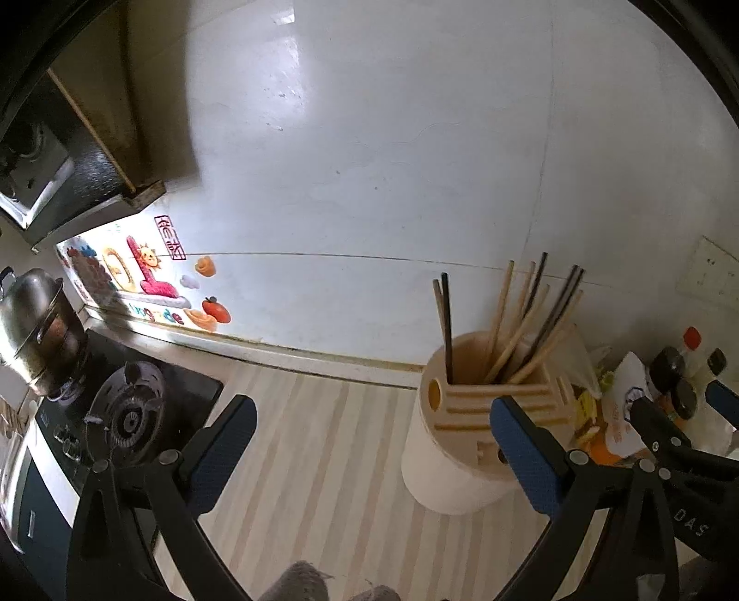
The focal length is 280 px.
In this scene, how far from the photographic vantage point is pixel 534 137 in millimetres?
162

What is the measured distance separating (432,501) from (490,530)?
3.86 inches

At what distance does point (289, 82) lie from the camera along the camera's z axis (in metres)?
0.166

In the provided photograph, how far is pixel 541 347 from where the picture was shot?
20.5 cm

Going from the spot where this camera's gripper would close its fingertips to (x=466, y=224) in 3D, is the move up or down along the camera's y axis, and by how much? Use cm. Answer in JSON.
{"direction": "up", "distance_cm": 11.3}

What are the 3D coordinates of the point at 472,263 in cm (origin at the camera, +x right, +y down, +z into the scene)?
(9.6, -4.8, 25.7)

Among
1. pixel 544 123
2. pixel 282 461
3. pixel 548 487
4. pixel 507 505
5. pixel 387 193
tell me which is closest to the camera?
pixel 548 487

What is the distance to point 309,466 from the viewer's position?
1.090 feet

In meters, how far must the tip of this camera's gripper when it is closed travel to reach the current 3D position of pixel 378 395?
0.289

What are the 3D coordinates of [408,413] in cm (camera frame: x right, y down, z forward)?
(5.2, 14.1, 38.2)

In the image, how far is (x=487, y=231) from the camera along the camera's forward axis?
0.758 feet

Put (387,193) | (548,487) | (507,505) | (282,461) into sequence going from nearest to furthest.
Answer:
(548,487) → (387,193) → (507,505) → (282,461)

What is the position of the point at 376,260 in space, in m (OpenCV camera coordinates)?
(0.004, -0.053, 0.281)

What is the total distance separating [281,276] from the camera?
0.323 metres

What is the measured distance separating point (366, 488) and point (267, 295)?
28.0 centimetres

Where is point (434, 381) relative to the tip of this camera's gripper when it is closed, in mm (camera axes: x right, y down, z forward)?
(48, 17, 78)

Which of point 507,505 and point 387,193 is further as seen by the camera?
point 507,505

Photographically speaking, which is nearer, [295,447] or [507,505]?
[507,505]

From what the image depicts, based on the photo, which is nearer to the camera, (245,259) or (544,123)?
(544,123)

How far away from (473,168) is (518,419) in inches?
7.46

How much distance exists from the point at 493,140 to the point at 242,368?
1.577 feet

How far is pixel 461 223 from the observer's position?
0.233m

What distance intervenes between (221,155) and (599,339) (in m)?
0.486

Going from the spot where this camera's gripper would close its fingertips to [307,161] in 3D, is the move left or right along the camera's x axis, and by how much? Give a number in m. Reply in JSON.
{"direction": "left", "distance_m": 0.057}

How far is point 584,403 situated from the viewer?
0.769 ft

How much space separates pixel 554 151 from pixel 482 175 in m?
0.067

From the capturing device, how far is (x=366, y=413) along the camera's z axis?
386 millimetres
